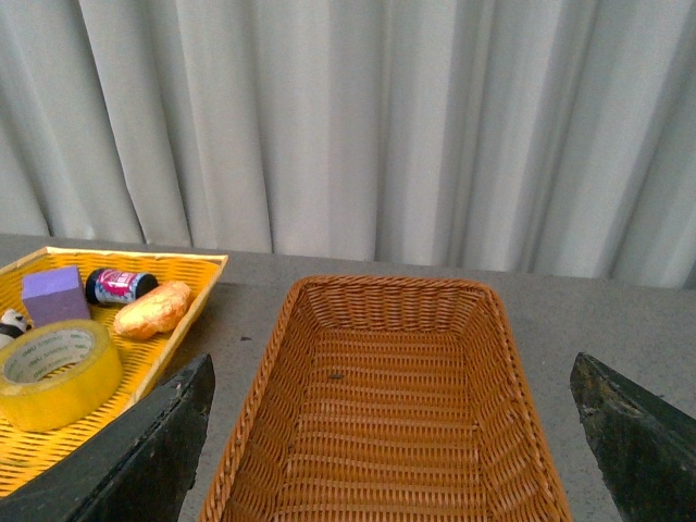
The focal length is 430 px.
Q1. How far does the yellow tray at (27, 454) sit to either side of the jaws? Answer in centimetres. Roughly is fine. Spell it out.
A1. Left thirty centimetres

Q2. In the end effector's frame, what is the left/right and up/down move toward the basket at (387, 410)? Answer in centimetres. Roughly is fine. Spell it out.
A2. Right three centimetres, down twenty-six centimetres

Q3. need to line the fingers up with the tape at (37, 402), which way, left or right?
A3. Left

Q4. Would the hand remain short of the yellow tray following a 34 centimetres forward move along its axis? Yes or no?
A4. No

